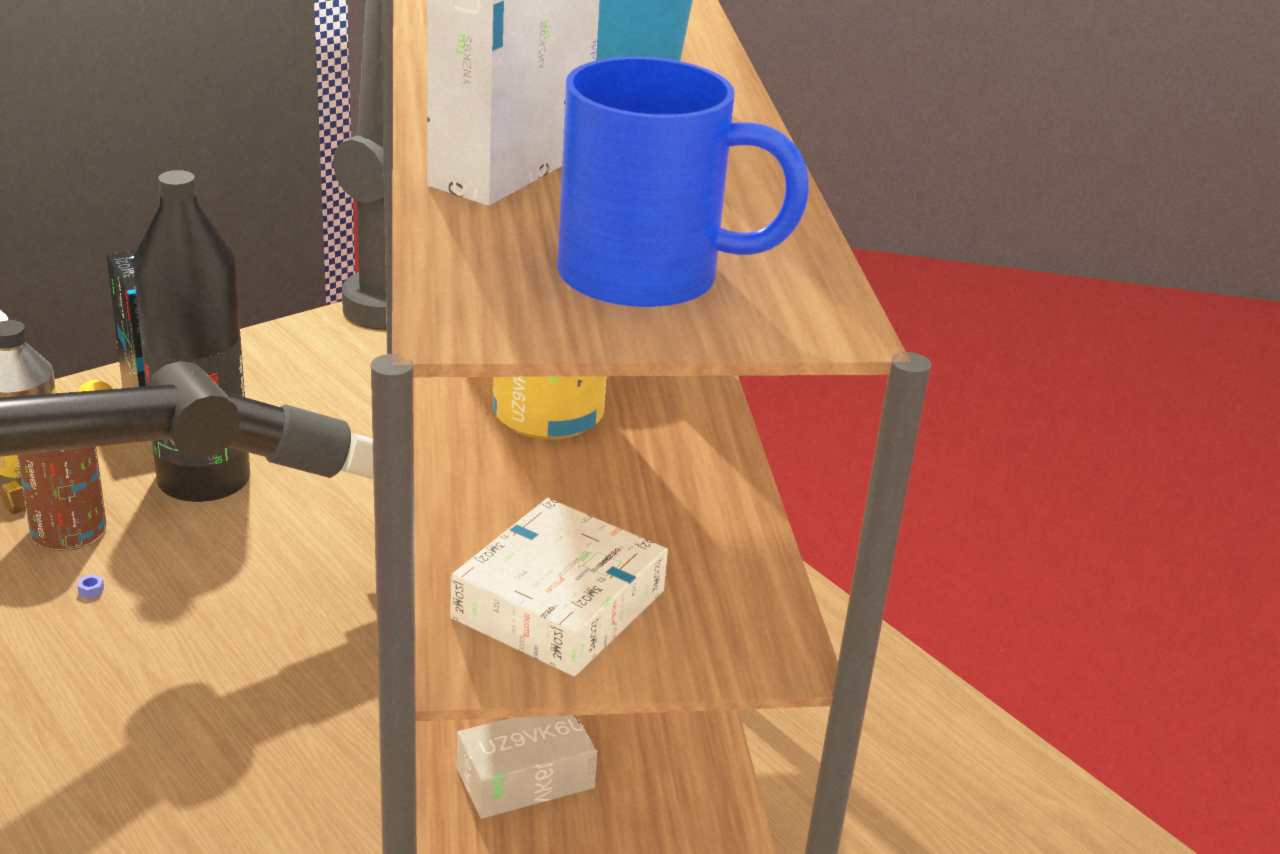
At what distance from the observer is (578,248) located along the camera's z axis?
2.294 ft

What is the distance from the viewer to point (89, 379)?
5.528 ft

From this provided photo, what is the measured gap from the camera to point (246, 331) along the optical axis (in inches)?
70.59

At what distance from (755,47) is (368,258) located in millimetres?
2198

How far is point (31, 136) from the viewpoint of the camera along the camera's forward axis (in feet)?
6.003

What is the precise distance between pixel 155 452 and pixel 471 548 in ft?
2.458

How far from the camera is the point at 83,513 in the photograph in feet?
4.668

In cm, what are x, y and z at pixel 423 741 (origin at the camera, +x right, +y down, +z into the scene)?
(-13.4, 19.4, 99.2)

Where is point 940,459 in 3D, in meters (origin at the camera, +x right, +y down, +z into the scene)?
(0.602, 0.065, 3.215)

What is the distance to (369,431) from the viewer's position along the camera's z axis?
1.637 m

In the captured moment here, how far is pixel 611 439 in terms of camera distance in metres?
0.954

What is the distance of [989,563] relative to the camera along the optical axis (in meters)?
2.927

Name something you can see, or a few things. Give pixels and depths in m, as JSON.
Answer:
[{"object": "mug", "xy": [657, 181], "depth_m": 0.670}]

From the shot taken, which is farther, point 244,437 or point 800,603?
point 244,437

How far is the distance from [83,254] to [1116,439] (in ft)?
7.141

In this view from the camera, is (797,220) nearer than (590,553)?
Yes
